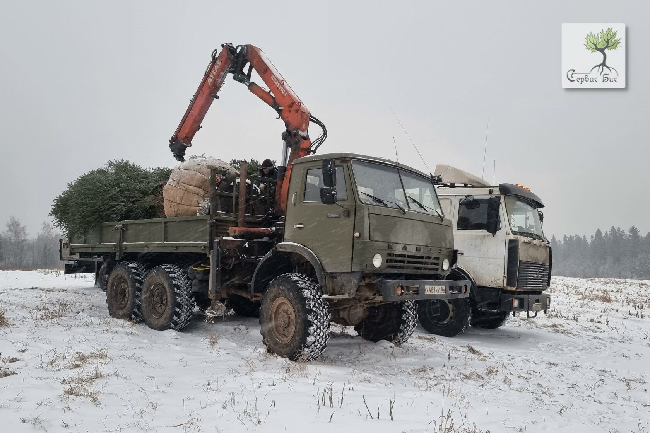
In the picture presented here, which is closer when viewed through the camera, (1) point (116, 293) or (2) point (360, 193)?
(2) point (360, 193)

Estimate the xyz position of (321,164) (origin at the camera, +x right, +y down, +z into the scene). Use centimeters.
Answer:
(-4, -68, 631)

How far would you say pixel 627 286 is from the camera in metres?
27.5

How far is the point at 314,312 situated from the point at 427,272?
1624 mm

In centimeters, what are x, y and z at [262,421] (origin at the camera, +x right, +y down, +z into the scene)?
(-50, 166, 386)

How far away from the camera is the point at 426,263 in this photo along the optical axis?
630 cm

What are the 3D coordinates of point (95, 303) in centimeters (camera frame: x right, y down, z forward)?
(-544, 206, 1136)

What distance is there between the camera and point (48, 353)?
5.58m

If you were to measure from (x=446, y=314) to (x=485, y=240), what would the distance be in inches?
59.6

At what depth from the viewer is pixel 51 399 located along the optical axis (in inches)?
162

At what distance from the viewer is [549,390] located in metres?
5.38

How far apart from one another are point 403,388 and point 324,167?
266 centimetres

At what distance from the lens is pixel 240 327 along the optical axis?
27.7ft

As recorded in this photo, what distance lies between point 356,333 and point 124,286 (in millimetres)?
4451

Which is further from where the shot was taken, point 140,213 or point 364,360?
point 140,213

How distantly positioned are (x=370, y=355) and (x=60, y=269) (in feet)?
95.8

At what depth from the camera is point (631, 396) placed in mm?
5359

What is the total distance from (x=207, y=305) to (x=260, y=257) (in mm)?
2428

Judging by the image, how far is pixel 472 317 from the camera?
998 centimetres

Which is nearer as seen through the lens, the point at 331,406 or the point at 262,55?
the point at 331,406

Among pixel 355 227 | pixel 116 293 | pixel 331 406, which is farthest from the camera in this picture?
pixel 116 293

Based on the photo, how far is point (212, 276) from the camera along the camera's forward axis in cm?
718

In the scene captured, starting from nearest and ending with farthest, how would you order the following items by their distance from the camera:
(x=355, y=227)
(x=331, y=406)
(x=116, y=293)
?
1. (x=331, y=406)
2. (x=355, y=227)
3. (x=116, y=293)
